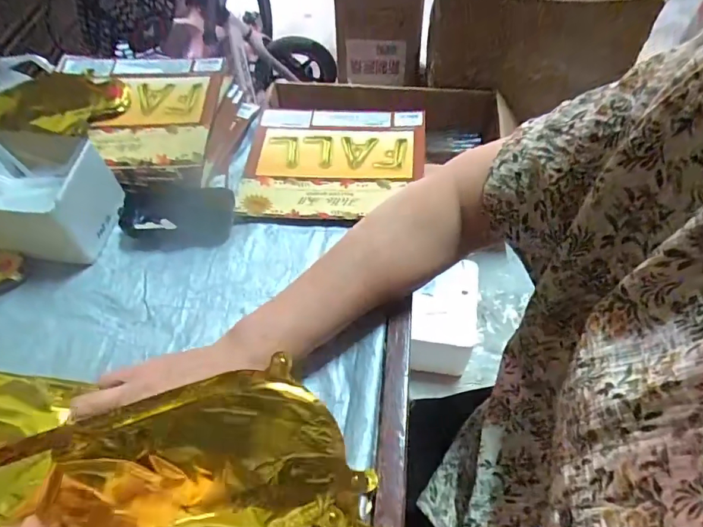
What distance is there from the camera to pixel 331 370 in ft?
1.27

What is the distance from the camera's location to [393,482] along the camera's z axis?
0.32 m

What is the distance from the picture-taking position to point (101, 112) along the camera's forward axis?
52.4cm

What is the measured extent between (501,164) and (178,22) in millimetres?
1374

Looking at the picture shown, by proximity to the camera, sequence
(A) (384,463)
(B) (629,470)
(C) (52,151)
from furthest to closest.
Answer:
1. (C) (52,151)
2. (A) (384,463)
3. (B) (629,470)

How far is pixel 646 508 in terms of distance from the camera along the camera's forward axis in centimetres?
20.8

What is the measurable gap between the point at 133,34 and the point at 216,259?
788mm

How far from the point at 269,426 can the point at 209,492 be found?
0.06 meters

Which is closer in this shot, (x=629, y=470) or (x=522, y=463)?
(x=629, y=470)

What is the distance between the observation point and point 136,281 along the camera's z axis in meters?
0.45

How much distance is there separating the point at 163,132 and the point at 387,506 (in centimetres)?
43.0

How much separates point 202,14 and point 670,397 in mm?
1534

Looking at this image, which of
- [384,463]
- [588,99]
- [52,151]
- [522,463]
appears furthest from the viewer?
[52,151]

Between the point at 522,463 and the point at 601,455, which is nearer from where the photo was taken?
the point at 601,455

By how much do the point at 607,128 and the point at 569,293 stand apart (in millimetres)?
111

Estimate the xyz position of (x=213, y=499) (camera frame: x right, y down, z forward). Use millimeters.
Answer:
(-93, 160, 308)

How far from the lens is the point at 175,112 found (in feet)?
1.71

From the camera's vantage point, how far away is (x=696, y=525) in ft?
0.60

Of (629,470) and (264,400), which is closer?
(629,470)

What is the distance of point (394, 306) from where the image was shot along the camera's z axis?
1.302 feet

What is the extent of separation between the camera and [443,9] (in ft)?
3.54

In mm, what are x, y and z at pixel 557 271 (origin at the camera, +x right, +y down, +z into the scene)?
(143, 6, 321)

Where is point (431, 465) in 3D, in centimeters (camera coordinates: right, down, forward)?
(9.1, 23.1, 51.6)
